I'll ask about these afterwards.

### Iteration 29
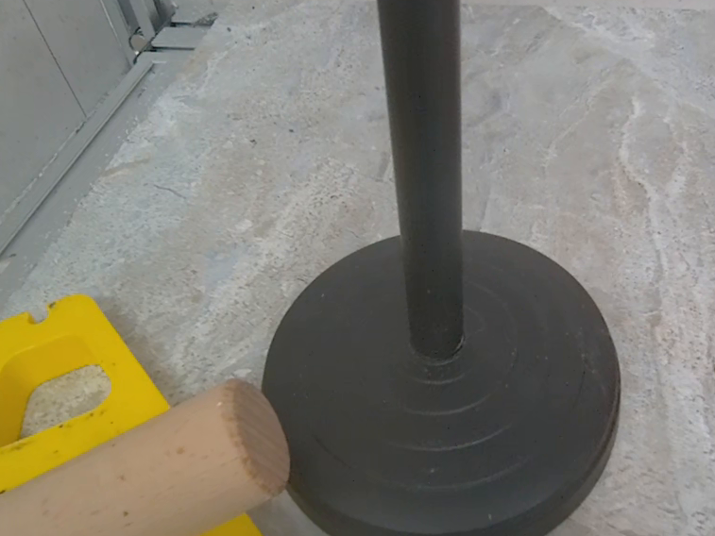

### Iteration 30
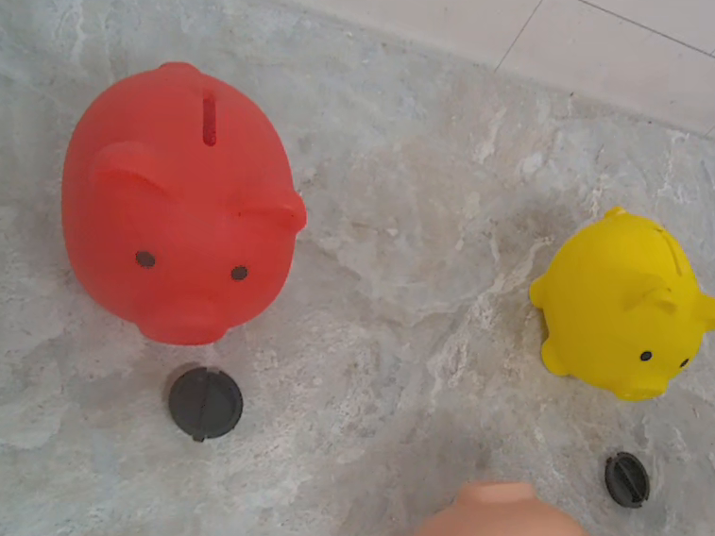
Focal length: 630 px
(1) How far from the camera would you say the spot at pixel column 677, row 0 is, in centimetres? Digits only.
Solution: 54.4
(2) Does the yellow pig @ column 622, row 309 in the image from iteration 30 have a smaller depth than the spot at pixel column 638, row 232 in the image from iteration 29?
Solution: no
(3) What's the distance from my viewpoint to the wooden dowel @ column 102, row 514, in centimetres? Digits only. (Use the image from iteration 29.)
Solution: 15.2
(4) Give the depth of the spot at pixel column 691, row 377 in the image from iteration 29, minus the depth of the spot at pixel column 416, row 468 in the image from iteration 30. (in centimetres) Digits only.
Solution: -17.0
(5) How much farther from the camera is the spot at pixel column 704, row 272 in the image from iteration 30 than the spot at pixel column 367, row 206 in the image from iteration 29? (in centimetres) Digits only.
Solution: 28.8
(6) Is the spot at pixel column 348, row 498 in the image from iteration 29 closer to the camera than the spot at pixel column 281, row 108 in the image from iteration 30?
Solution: yes
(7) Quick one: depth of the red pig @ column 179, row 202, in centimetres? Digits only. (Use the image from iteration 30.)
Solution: 27.6
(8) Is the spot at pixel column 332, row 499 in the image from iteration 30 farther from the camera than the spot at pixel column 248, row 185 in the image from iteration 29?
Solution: yes
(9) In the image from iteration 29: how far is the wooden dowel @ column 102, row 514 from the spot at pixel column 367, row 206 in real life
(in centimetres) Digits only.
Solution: 14.7
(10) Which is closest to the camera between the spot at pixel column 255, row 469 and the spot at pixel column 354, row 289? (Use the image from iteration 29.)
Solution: spot at pixel column 255, row 469
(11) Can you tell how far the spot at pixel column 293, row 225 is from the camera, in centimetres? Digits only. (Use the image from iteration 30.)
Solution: 30.2
